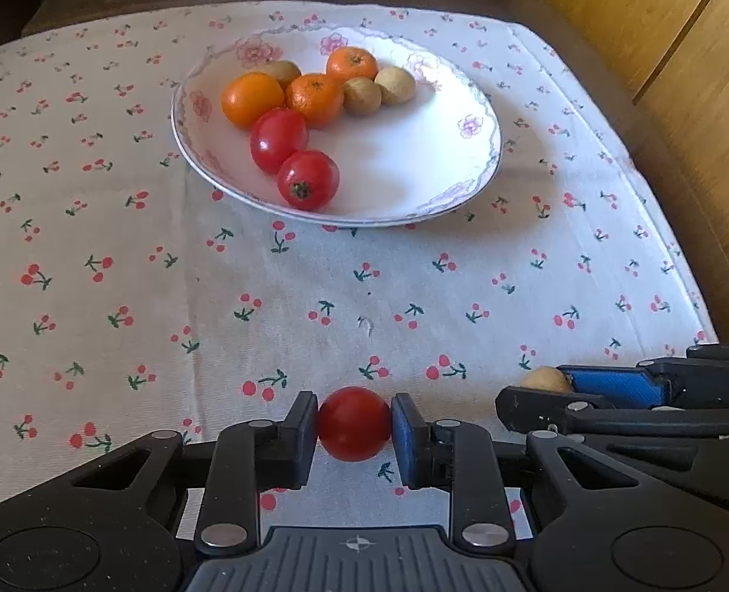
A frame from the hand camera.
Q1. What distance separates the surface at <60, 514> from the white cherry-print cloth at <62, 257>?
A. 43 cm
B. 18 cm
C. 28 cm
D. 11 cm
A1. B. 18 cm

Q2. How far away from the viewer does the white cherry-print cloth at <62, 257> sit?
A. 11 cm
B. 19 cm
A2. B. 19 cm

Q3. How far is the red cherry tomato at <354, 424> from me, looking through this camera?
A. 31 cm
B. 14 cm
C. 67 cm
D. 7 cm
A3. B. 14 cm

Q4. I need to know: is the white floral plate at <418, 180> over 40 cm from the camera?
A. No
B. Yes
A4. A. No

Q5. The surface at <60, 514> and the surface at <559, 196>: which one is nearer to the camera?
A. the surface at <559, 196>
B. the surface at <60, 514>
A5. B. the surface at <60, 514>

